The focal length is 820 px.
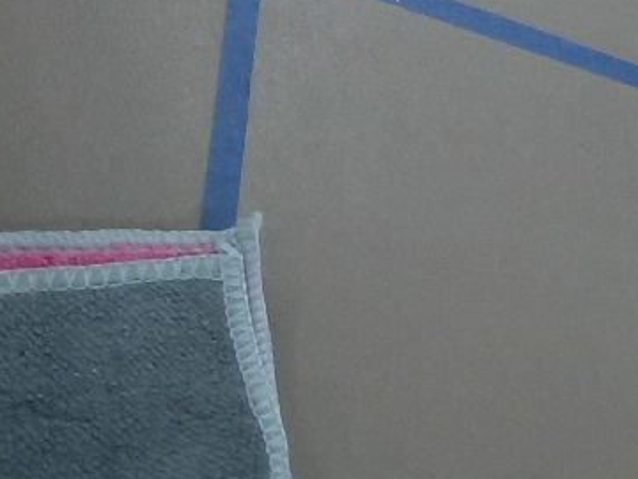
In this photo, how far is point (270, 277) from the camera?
0.747 feet

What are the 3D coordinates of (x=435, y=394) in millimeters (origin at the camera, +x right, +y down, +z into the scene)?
(34, 46, 242)

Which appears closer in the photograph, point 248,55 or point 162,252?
point 162,252

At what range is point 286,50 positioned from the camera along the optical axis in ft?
0.823

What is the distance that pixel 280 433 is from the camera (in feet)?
0.710

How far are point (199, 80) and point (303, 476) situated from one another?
11.3 centimetres

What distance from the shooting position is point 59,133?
21.4 cm

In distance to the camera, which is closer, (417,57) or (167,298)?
(167,298)

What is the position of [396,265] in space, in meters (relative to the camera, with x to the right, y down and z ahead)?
(0.023, 0.008, 0.247)

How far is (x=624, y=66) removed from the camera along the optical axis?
12.35 inches

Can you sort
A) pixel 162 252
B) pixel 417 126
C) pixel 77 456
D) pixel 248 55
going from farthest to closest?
pixel 417 126, pixel 248 55, pixel 162 252, pixel 77 456

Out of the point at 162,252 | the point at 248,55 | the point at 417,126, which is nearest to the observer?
the point at 162,252

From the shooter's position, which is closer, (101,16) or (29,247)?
(29,247)

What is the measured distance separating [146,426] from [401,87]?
0.436 feet

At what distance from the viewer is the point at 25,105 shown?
8.38 inches

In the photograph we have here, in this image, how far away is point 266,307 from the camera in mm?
225

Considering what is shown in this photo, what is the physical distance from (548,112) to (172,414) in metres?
0.171

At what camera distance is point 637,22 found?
32.3 cm

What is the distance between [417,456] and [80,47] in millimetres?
146

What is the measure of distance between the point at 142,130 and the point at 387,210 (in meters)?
0.076

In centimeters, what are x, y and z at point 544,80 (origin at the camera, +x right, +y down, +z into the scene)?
(8.2, -5.8, 29.4)

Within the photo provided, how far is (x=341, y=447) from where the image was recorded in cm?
22.5

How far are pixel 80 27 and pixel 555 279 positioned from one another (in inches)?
6.61
